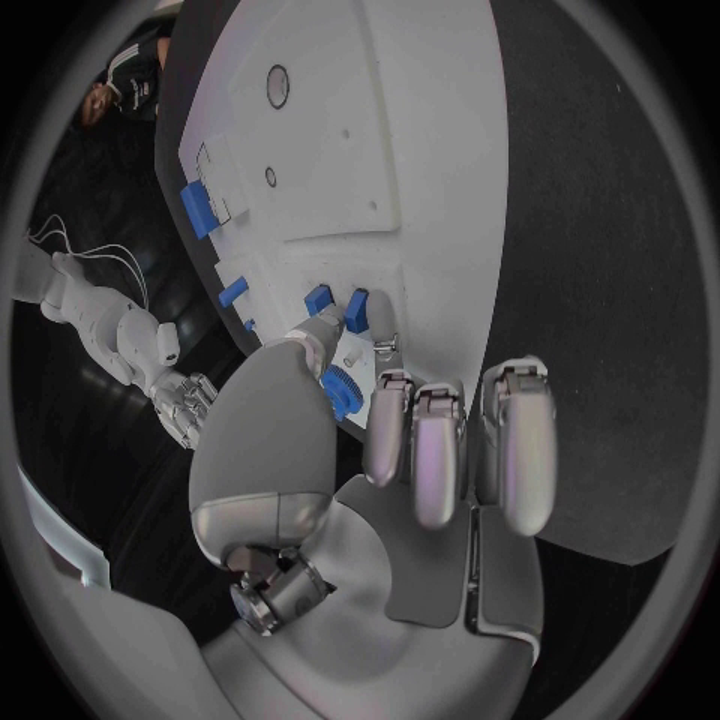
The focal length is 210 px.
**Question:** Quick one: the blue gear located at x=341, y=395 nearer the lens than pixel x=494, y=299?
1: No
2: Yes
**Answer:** 1

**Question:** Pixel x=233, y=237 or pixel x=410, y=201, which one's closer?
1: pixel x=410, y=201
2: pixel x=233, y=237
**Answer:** 1

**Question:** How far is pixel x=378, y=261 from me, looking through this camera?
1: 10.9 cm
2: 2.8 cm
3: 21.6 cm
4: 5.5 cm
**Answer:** 1

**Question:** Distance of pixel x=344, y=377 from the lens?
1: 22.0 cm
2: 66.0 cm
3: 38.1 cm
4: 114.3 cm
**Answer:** 1

